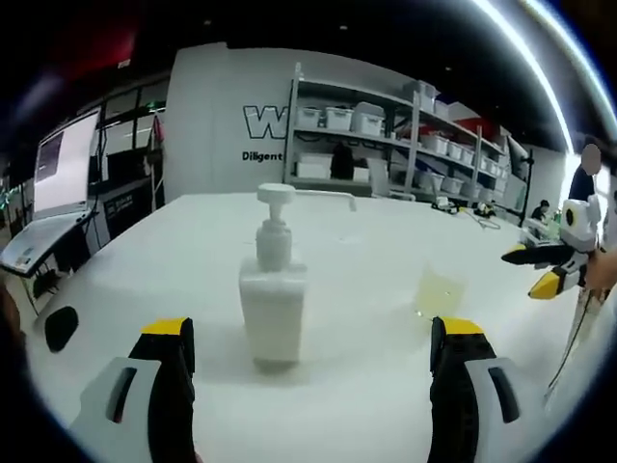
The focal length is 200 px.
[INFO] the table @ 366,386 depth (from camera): 0.175m
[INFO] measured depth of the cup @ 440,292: 0.245m
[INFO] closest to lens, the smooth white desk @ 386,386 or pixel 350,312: the smooth white desk @ 386,386
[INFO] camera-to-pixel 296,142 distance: 2.612m
